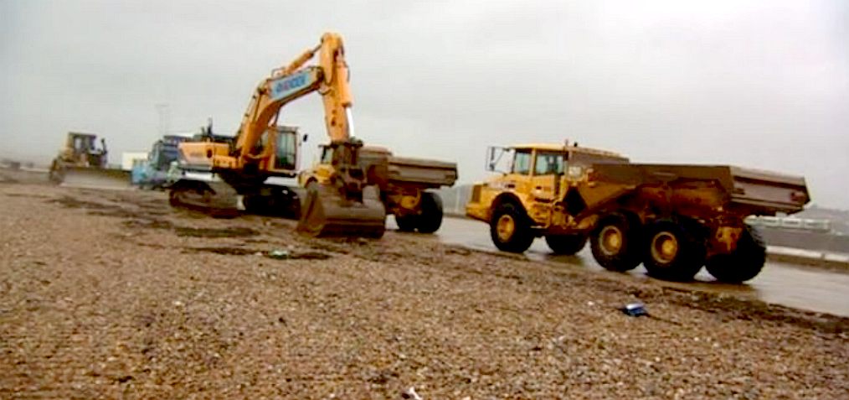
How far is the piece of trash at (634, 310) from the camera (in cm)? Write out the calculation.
Edges: (621, 310), (647, 310)
Real size ~ 26.1 cm
Size in the image = 647 - 621 = 26 px
Focal length ~ 730 px
Depth = focal length * real size / size in the image = 730 * 26.1 / 26 = 732.8 cm
